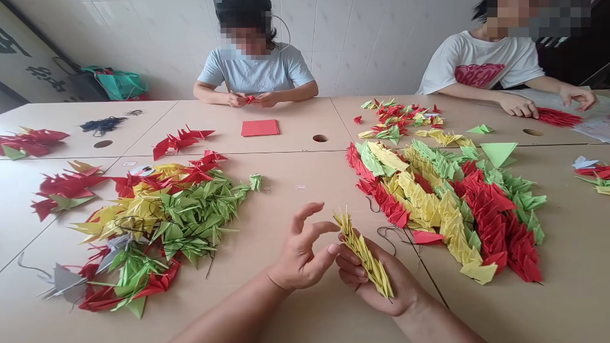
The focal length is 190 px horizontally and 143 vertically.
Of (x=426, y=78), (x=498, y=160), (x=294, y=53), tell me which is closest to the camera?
(x=498, y=160)

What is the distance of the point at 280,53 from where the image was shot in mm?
811

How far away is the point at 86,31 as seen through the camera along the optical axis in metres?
1.314

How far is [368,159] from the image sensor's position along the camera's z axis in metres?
0.502

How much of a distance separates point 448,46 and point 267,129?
3.145 feet

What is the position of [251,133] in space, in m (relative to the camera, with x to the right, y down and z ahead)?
(-0.188, -0.174, 0.652)

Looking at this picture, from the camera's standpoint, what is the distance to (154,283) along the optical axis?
0.983 ft

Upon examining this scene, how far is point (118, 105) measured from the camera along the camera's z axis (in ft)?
2.739

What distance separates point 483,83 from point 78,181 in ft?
5.538

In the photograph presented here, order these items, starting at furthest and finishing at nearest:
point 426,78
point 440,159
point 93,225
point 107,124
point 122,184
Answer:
point 426,78
point 107,124
point 440,159
point 122,184
point 93,225

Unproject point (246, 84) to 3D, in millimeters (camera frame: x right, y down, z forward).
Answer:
(-277, -547, 873)

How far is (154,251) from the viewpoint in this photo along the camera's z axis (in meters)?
0.354

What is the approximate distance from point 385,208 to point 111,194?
643 mm

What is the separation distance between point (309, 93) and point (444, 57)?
0.644 meters

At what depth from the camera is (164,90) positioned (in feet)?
5.299

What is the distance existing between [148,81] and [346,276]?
7.500 feet

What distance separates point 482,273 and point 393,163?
27.5cm

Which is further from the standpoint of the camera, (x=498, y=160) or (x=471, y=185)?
(x=498, y=160)

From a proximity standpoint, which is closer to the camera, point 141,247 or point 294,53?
point 141,247

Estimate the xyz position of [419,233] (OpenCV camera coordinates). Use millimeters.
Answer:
(213, 153, 396)

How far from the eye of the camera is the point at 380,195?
1.443 ft

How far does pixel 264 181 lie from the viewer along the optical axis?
0.495m
